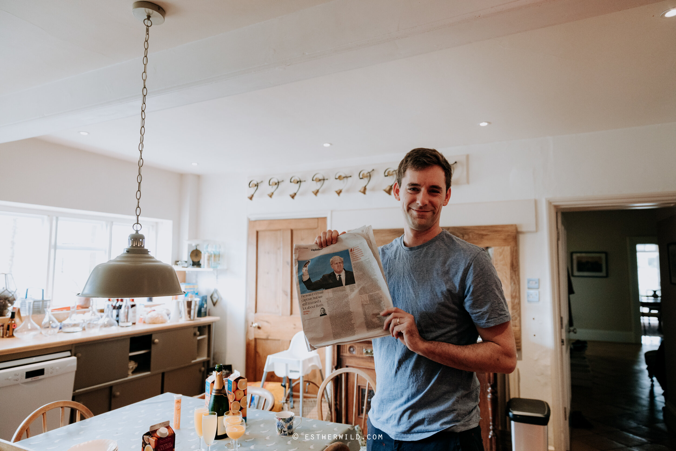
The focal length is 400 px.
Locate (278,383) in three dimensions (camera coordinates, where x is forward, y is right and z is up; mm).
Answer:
(3977, -599, -1587)

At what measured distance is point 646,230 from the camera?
6.93 metres

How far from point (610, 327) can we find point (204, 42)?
829cm

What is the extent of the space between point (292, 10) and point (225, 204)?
3.34 metres

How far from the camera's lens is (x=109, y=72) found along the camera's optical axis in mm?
2088

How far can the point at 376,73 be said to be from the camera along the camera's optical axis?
7.25 ft

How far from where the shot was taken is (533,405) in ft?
8.82

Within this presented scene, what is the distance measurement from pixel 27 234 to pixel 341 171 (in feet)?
9.70

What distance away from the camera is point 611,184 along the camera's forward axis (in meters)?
3.01

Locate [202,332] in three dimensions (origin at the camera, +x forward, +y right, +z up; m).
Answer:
(4.30, -1.48, -1.17)

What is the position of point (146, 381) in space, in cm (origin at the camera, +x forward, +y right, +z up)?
(360, -174, -142)

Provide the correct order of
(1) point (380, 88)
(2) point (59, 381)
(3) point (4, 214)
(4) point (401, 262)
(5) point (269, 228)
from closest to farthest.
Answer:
(4) point (401, 262) < (1) point (380, 88) < (2) point (59, 381) < (3) point (4, 214) < (5) point (269, 228)

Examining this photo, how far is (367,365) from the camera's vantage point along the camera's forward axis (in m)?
3.22

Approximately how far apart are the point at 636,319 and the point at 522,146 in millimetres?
5892

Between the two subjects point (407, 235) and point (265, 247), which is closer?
point (407, 235)

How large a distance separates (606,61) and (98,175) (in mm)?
4199

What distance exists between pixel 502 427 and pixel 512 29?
3.12m

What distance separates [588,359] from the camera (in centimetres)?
612

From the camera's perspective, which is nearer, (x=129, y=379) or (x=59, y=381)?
(x=59, y=381)

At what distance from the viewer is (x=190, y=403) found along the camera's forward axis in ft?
7.02

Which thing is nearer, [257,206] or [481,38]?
[481,38]

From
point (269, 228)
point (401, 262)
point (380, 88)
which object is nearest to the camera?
point (401, 262)

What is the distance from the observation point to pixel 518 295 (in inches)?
126
